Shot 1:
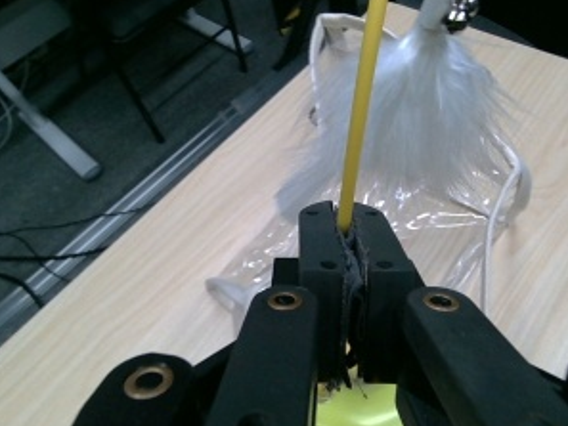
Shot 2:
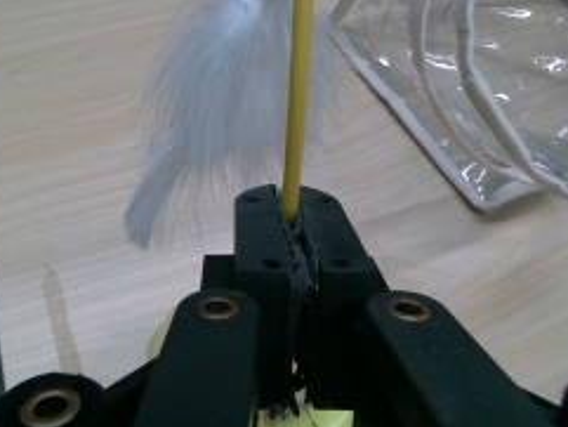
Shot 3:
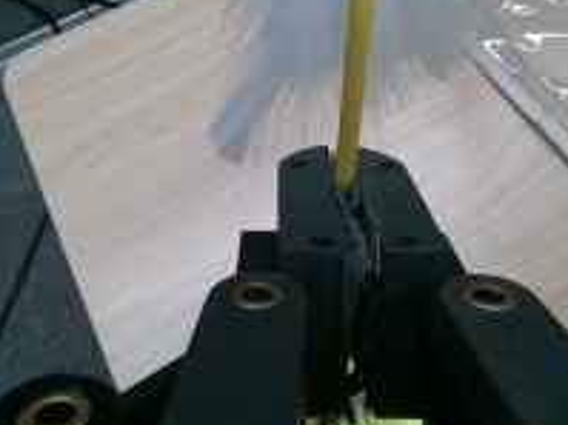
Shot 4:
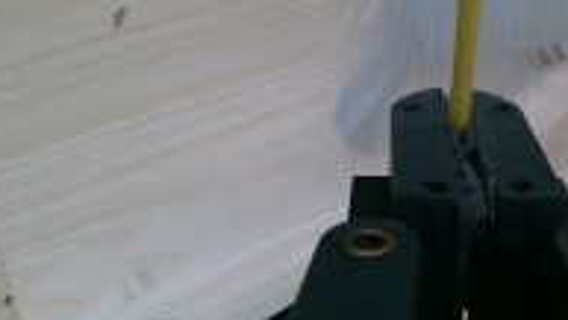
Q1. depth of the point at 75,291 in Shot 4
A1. 0.9 ft

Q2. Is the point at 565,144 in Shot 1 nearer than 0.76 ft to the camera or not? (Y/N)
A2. N

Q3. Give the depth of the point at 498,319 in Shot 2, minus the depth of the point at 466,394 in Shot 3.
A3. 0.8 ft

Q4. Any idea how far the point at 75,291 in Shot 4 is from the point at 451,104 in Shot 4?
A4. 0.7 ft

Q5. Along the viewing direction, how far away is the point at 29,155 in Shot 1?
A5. 5.1 ft

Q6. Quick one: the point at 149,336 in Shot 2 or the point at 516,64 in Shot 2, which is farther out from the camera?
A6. the point at 516,64 in Shot 2

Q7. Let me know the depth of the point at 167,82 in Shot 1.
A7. 5.4 ft

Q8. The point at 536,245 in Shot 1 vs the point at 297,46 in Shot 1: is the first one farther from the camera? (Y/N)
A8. N

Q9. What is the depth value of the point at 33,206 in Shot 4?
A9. 1.0 ft

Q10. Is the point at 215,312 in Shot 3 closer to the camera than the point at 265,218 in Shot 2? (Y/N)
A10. Y

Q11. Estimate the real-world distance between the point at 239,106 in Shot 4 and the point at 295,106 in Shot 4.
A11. 0.1 ft

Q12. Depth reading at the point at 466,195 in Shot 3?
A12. 1.2 ft

